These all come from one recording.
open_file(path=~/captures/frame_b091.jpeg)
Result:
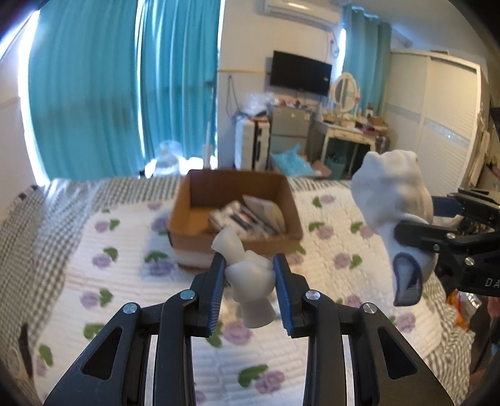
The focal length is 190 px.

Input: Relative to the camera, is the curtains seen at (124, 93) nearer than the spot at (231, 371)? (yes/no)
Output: no
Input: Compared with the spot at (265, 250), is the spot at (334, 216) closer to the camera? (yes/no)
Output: no
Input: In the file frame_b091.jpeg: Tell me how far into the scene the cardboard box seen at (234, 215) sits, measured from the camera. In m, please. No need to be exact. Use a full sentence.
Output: From where the picture was taken, the cardboard box seen at (234, 215) is about 0.38 m away.
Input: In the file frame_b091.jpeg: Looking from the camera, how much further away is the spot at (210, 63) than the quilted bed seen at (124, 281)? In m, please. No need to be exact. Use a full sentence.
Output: The depth of the spot at (210, 63) minus the depth of the quilted bed seen at (124, 281) comes out to 1.26 m.
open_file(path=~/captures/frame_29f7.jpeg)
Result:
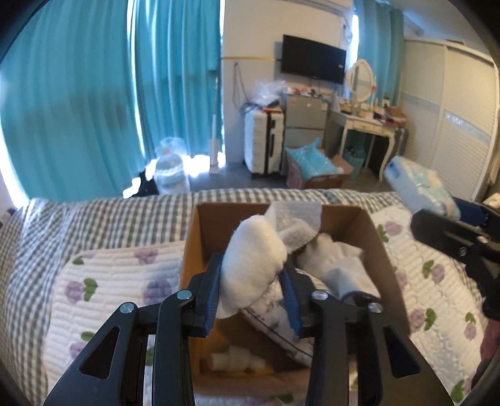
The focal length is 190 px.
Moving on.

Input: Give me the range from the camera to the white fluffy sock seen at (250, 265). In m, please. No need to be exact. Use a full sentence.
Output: The camera is separated from the white fluffy sock seen at (250, 265) by 0.09 m.
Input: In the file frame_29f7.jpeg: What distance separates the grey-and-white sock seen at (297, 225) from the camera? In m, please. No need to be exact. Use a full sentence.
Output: The camera is separated from the grey-and-white sock seen at (297, 225) by 0.12 m.
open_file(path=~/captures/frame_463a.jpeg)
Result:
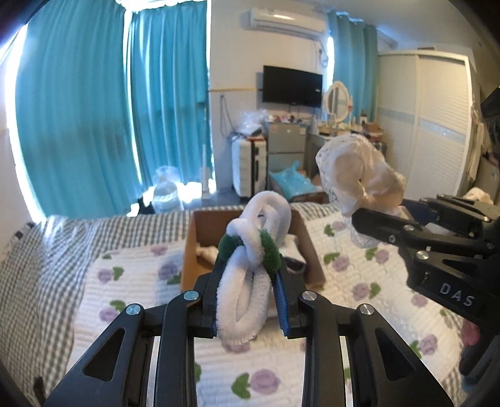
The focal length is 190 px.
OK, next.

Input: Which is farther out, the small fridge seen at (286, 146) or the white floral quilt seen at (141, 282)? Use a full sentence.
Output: In terms of distance to the camera, between the small fridge seen at (286, 146) and the white floral quilt seen at (141, 282) the larger belongs to the small fridge.
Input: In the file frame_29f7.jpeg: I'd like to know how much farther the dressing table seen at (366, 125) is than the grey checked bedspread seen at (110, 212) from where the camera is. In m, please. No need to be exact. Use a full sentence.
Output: Taking the grey checked bedspread seen at (110, 212) as the reference, the dressing table seen at (366, 125) is farther away by 1.11 m.
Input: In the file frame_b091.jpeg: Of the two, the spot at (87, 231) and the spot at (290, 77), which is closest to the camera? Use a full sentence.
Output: Weighing the spot at (87, 231) against the spot at (290, 77) for camera distance, the nearer is the spot at (87, 231).
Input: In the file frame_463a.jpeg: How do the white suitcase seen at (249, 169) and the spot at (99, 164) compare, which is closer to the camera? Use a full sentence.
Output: Looking at the white suitcase seen at (249, 169) and the spot at (99, 164), what sits nearer the lens is the spot at (99, 164).
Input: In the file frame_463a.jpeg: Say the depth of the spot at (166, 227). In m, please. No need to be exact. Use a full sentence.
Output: Measured from the camera, the spot at (166, 227) is 0.47 m away.
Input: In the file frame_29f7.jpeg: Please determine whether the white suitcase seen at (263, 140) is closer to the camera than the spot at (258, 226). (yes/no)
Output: no
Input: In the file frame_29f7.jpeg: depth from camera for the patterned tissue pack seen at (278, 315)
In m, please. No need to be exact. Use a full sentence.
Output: The camera sees the patterned tissue pack seen at (278, 315) at a depth of 0.17 m.
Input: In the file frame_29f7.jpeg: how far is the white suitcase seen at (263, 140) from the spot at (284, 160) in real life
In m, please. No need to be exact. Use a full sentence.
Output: The distance separating the spot at (284, 160) and the white suitcase seen at (263, 140) is roughly 0.26 m.
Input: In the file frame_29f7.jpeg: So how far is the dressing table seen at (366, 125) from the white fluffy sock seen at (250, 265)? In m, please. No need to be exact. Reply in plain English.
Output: Straight-line distance, the dressing table seen at (366, 125) to the white fluffy sock seen at (250, 265): 1.93 m.
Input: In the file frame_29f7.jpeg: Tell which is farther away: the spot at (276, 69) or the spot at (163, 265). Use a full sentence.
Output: Measured from the camera, the farther of the spot at (276, 69) and the spot at (163, 265) is the spot at (276, 69).
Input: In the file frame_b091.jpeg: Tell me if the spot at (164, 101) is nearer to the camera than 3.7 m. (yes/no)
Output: yes
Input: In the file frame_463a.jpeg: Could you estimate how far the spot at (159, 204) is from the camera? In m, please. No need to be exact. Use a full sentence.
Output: In camera coordinates, the spot at (159, 204) has a depth of 1.43 m.
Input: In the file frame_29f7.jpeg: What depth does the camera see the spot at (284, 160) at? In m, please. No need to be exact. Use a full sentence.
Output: Looking through the camera, the spot at (284, 160) is about 1.62 m away.
